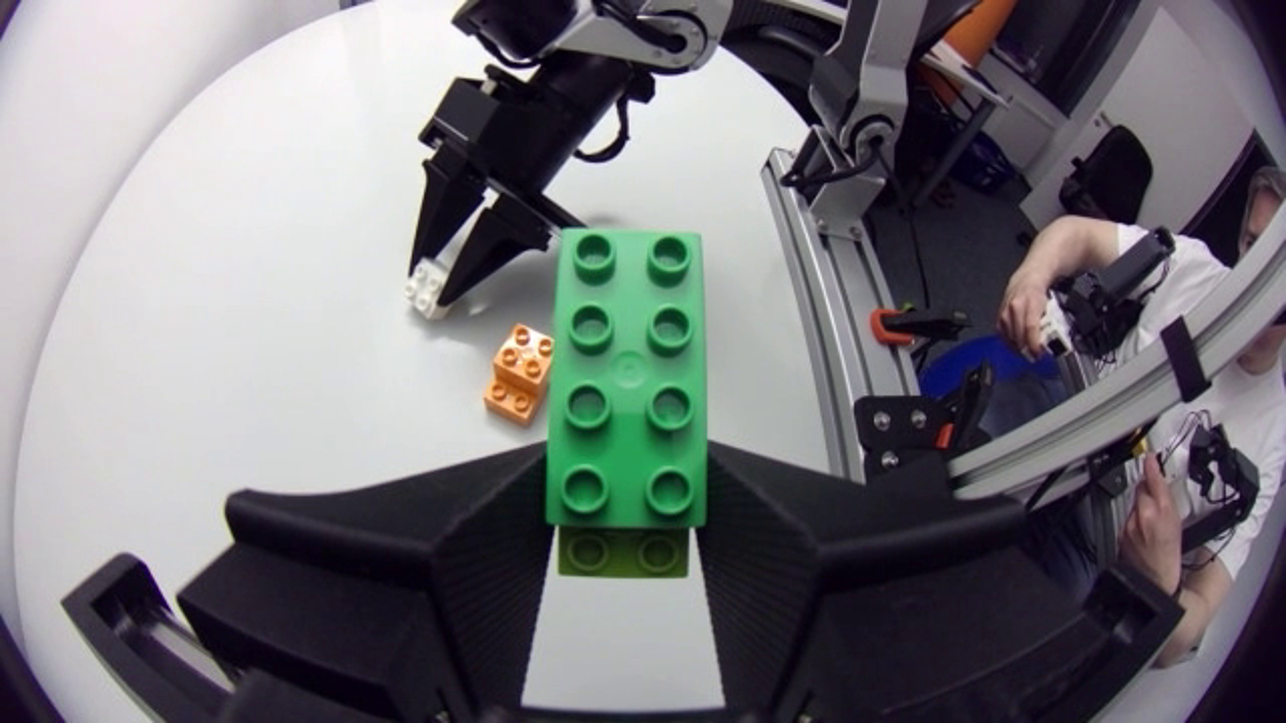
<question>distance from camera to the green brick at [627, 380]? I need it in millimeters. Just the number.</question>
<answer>92</answer>
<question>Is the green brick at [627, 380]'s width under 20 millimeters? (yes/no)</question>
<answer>no</answer>
